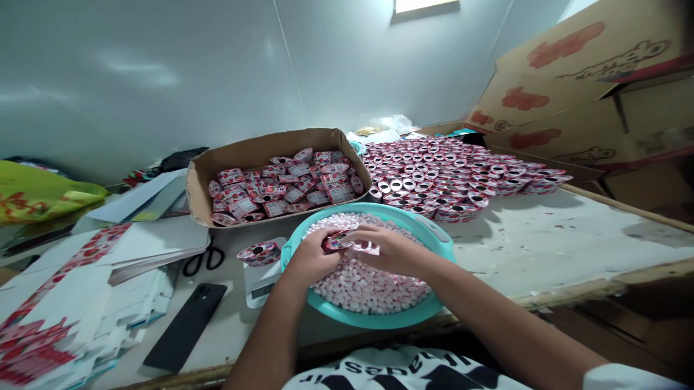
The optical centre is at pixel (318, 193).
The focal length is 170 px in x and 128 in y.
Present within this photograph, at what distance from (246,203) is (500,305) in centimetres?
60.3

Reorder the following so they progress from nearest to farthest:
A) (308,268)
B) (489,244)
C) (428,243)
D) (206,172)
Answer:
(308,268), (428,243), (489,244), (206,172)

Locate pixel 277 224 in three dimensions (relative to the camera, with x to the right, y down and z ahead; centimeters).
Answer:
(-14.1, 14.0, 58.6)

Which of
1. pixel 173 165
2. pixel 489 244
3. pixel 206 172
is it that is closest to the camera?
pixel 489 244

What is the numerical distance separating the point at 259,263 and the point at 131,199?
706 millimetres

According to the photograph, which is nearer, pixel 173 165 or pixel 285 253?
pixel 285 253

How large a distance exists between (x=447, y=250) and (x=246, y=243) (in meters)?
0.527

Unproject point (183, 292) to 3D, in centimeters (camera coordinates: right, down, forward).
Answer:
(-33.6, 33.1, 42.7)

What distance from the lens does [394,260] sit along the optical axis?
245 millimetres

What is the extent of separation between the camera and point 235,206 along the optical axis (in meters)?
0.574

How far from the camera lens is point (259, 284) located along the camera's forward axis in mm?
390

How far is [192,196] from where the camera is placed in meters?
0.513

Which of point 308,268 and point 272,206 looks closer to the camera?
point 308,268

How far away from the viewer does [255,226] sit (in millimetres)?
595

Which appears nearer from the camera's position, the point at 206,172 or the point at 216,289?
the point at 216,289

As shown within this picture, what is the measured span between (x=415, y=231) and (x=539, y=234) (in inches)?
12.34

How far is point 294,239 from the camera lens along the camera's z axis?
0.392 metres

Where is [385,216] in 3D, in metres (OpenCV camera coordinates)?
(0.174, 0.078, 0.441)

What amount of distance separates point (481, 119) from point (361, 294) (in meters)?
1.250

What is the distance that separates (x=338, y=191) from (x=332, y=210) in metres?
0.117

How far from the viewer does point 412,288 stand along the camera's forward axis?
277 mm

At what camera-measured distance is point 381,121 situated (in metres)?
1.064

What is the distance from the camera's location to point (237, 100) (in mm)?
1411
